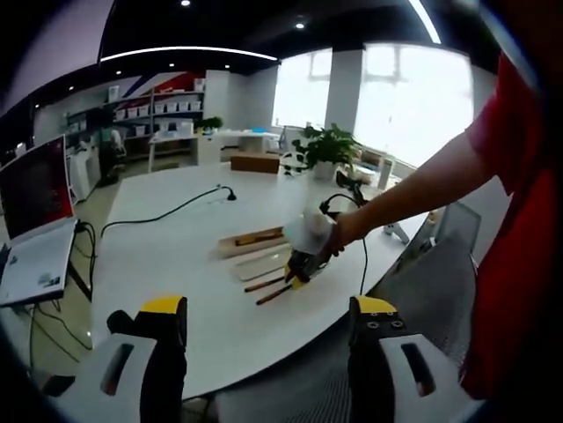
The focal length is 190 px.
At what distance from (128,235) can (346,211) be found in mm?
844

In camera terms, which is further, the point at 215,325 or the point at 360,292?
the point at 360,292

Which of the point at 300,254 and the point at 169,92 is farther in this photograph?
the point at 169,92

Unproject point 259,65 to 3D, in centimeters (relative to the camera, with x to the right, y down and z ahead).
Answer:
(-51.0, -454.4, 437.3)

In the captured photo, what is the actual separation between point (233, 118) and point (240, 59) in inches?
80.12

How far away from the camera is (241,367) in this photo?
22.4 cm

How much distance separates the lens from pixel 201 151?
9.166 ft

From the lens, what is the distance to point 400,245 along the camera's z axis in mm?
582

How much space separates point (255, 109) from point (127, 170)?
393.5cm

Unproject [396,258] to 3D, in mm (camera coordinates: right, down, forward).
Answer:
(399, 147, 511)

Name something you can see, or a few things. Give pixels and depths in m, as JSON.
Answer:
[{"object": "white table", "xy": [167, 264], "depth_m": 0.396}]

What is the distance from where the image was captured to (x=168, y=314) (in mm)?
75

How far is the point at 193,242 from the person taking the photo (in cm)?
48.4

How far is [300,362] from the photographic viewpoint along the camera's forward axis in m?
0.249

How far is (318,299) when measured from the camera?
37.0 centimetres

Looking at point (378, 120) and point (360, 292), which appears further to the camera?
point (378, 120)

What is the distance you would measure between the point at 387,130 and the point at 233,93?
4.852 meters

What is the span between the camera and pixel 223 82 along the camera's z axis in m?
4.611
